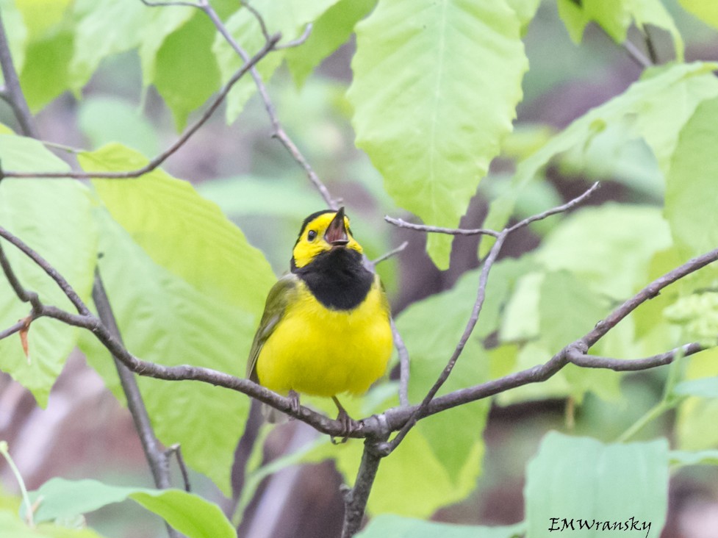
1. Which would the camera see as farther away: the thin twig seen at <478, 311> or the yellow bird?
yellow bird
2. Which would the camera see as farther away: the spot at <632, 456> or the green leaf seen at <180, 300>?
green leaf seen at <180, 300>
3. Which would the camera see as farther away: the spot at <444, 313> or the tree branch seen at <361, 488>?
spot at <444, 313>
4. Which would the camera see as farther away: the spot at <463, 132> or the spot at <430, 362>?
spot at <430, 362>
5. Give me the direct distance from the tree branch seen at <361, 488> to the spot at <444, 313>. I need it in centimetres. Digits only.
13.8
